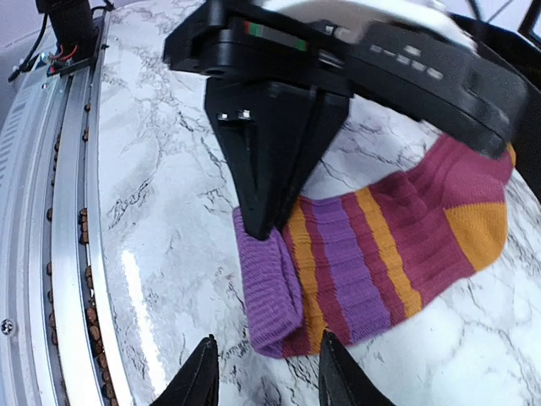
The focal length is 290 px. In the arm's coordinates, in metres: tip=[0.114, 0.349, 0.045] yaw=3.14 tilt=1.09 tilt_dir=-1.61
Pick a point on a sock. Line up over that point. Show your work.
Sock: at (357, 261)
Where the gripper would land: (262, 357)
Offset right in the picture: about 0.052 m
Offset up in the picture: about 0.048 m
Picture right, in the arm's axes = (cos(yaw), sin(yaw)) = (cos(3.14), sin(3.14)) = (-1.000, 0.002)
Picture up, in the arm's axes = (-sin(yaw), cos(yaw)) = (-0.002, -1.000)
Move = offset right * picture right + offset up * picture up = 0.052 * (-1.000, 0.002) + 0.048 * (-0.002, -1.000) = (-0.052, -0.048) m
Goal = tip + move = (0.114, 0.349) + (-0.052, -0.048) = (0.062, 0.301) m
Distance to move = sqrt((-0.052)^2 + (-0.048)^2) = 0.071 m
Lined up already (within 0.02 m)? 0.071 >= 0.02, so no
